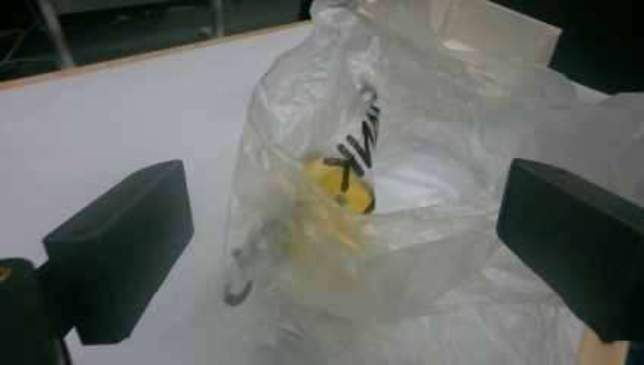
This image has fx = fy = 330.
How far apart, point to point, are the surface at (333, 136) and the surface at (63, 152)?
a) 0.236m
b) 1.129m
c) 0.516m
a
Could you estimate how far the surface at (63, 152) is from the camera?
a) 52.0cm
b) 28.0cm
b
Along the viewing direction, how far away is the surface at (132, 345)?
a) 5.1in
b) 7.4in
b
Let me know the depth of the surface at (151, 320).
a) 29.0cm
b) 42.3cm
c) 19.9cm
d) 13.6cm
c
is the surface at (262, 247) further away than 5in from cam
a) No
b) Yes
b
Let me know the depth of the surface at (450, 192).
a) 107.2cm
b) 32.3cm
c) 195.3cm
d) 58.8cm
b
